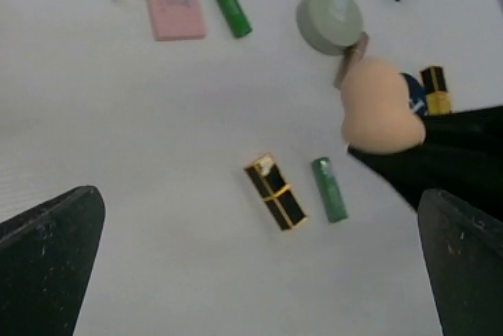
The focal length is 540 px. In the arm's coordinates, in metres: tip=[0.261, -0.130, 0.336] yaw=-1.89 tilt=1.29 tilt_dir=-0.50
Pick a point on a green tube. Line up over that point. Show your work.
Green tube: at (231, 4)
Where the gripper would land: (49, 281)
Gap right in the image ≈ 0.131 m
Gap up in the image ≈ 0.278 m
Image right, in the arm's axes = (cos(yaw), sin(yaw)) = (cos(-1.89), sin(-1.89)) = (-0.314, -0.949)
Image up, in the arm's axes = (-sin(yaw), cos(yaw)) = (0.949, -0.314)
Move = gap right × image right + gap up × image up = 0.131 × (-0.314, -0.949) + 0.278 × (0.949, -0.314) = (0.223, -0.212) m
Target = tip + move = (0.261, -0.130) + (0.223, -0.212) = (0.484, -0.342) m
Length of the move = √(0.223² + (-0.212)²) = 0.308 m
Lined up before moving (within 0.02 m)? 0.308 ≥ 0.02, so no
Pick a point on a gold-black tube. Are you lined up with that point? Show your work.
Gold-black tube: at (278, 193)
Where the gripper would land: (49, 281)
Gap right in the image ≈ 0.189 m
Gap up in the image ≈ 0.089 m
Image right, in the arm's axes = (cos(yaw), sin(yaw)) = (cos(-1.89), sin(-1.89)) = (-0.314, -0.949)
Image up, in the arm's axes = (-sin(yaw), cos(yaw)) = (0.949, -0.314)
Move = gap right × image right + gap up × image up = 0.189 × (-0.314, -0.949) + 0.089 × (0.949, -0.314) = (0.025, -0.207) m
Target = tip + move = (0.261, -0.130) + (0.025, -0.207) = (0.286, -0.337) m
Length of the move = √(0.025² + (-0.207)²) = 0.209 m
Lined up (within 0.02 m)? 0.209 ≥ 0.02, so no
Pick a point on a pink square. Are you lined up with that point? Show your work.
Pink square: at (174, 4)
Where the gripper would land: (49, 281)
Gap right in the image ≈ 0.073 m
Gap up in the image ≈ 0.262 m
Image right, in the arm's axes = (cos(yaw), sin(yaw)) = (cos(-1.89), sin(-1.89)) = (-0.314, -0.949)
Image up, in the arm's axes = (-sin(yaw), cos(yaw)) = (0.949, -0.314)
Move = gap right × image right + gap up × image up = 0.073 × (-0.314, -0.949) + 0.262 × (0.949, -0.314) = (0.226, -0.152) m
Target = tip + move = (0.261, -0.130) + (0.226, -0.152) = (0.487, -0.282) m
Length of the move = √(0.226² + (-0.152)²) = 0.272 m
Lined up (within 0.02 m)? 0.272 ≥ 0.02, so no
